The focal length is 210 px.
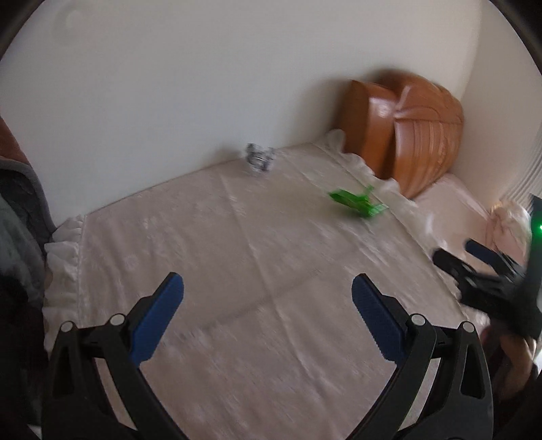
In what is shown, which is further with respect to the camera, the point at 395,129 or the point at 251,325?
the point at 395,129

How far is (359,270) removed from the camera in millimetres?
283

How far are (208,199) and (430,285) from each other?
42.4cm

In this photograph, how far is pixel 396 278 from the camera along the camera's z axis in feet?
0.912

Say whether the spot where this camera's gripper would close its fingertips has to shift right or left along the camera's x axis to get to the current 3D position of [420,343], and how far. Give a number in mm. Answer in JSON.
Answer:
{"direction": "right", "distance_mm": 56}

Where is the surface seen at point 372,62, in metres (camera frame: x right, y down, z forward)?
(0.282, -0.426, 0.384)

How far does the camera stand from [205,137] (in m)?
0.367

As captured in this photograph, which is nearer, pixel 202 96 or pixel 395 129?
pixel 202 96

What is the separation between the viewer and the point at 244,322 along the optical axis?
0.229 metres

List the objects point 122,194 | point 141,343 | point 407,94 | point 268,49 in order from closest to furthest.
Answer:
point 141,343
point 268,49
point 122,194
point 407,94

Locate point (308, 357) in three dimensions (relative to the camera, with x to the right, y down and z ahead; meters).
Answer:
(0.049, 0.163, 0.205)

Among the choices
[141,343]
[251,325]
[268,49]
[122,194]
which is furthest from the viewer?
[122,194]

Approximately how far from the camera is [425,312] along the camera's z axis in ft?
0.784

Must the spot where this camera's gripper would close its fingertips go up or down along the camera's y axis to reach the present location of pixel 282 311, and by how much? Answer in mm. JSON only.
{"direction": "down", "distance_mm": 78}

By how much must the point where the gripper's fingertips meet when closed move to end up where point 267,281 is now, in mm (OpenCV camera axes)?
(0, 45, 136)

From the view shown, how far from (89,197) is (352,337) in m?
0.507

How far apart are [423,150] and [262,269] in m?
0.756

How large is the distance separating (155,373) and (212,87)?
433 mm

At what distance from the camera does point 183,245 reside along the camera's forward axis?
28.9 cm

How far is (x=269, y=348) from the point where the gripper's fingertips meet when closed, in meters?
0.140

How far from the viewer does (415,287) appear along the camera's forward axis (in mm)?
267

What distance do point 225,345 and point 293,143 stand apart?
1.471 ft

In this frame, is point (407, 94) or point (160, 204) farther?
point (407, 94)

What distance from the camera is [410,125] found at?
0.489 meters

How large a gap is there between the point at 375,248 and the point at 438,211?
37.13 inches

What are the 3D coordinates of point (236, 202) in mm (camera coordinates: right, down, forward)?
(-53, -31, 351)

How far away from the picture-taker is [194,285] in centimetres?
25.2
